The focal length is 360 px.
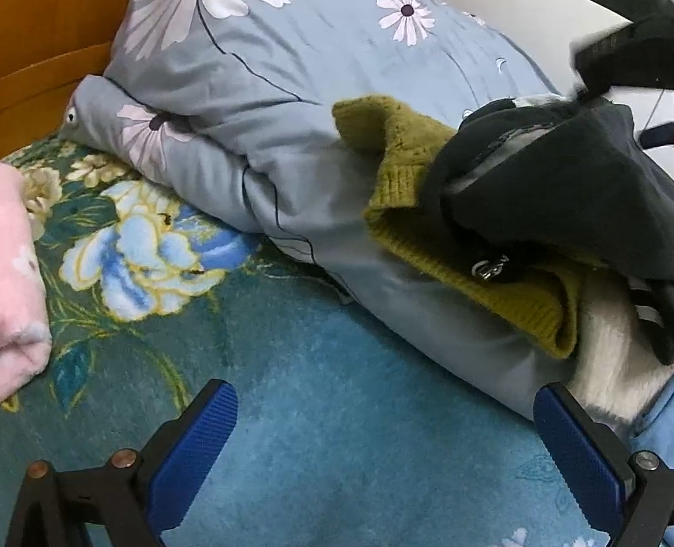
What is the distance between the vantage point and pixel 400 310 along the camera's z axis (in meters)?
0.23

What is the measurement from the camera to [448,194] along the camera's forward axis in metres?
0.19

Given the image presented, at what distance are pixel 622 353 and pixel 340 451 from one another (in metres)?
0.20

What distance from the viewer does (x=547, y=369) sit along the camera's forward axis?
203 millimetres

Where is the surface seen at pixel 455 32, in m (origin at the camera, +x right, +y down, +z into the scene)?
(0.219, -0.483, 0.566)

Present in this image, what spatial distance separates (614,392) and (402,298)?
6.52 inches

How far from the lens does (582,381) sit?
18.0 centimetres

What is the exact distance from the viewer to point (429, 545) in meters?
0.15

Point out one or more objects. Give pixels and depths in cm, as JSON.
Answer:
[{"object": "jacket", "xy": [581, 194], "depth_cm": 14.5}, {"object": "teal flowered bedsheet", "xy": [347, 421], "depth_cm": 21.0}, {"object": "olive knit sweater", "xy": [435, 229], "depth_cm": 20.6}, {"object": "white fuzzy garment", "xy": [615, 363], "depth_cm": 18.0}, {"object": "folded floral quilt", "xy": [271, 60], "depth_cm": 31.4}]

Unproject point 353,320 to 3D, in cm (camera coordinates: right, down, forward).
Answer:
(1.2, 3.5, 26.8)

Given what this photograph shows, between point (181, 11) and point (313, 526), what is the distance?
0.48 m

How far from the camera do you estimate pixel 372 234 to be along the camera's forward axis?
0.745ft

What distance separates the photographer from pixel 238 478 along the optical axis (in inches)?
6.77

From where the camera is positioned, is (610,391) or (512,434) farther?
(512,434)

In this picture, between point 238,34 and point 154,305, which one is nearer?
point 154,305

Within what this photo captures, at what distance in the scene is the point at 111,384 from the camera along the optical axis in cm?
19.5

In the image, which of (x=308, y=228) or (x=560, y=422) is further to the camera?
(x=308, y=228)

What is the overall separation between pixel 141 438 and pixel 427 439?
178 mm
